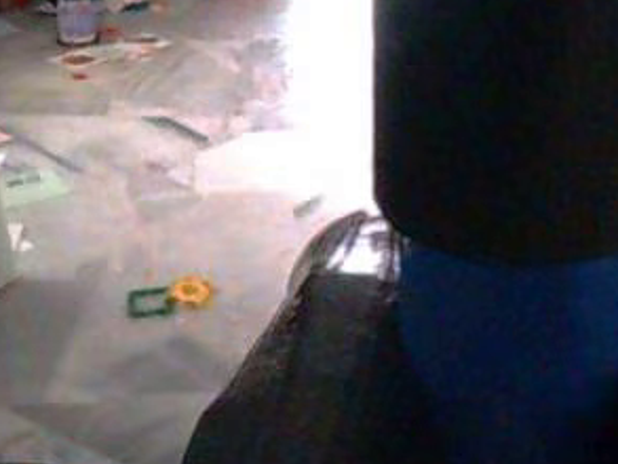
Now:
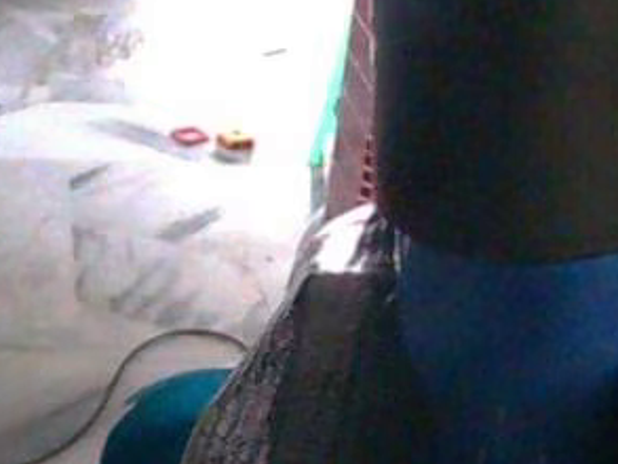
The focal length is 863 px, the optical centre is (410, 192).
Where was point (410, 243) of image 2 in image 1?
on the gripper
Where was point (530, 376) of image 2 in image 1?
on the gripper
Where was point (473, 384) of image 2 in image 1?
on the gripper
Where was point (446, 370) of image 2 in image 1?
on the gripper
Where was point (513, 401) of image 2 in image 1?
on the gripper
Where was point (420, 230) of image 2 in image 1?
on the gripper
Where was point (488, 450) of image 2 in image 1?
on the gripper
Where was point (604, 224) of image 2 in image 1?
on the gripper
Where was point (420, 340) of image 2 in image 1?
on the gripper
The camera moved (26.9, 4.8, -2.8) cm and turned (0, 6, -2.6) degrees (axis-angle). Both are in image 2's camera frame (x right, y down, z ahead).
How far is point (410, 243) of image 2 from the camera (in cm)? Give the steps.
In image 1: it moves with the camera, so can't triangulate
Depth by eye ~ 6.5 cm
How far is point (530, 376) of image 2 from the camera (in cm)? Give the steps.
In image 1: it moves with the camera, so can't triangulate
Depth by eye ~ 6.6 cm
